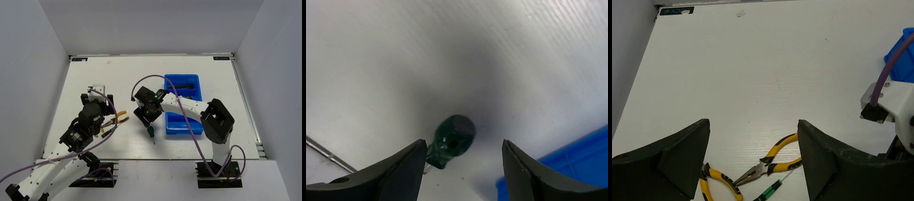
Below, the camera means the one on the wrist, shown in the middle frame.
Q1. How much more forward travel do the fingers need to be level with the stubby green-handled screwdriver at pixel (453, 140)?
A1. about 1.5 cm

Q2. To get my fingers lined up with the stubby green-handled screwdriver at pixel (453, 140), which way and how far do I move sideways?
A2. 1.0 cm left

